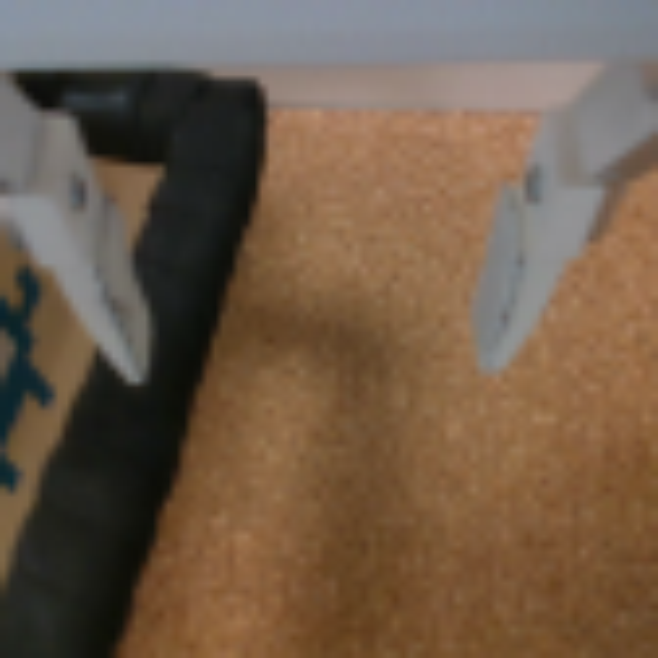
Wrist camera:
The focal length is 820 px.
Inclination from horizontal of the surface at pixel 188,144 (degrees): 4
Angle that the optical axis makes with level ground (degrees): 57
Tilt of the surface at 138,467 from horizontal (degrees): 43
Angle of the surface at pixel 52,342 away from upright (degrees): 13
